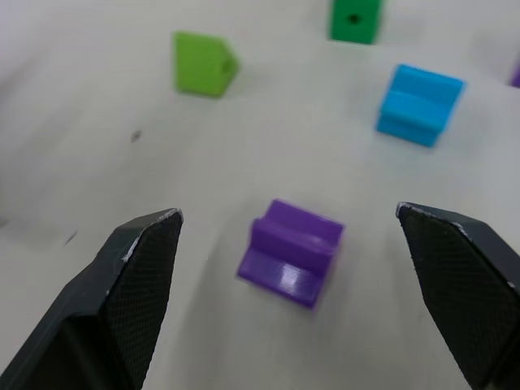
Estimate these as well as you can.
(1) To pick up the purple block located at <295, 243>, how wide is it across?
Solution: 3.0 cm
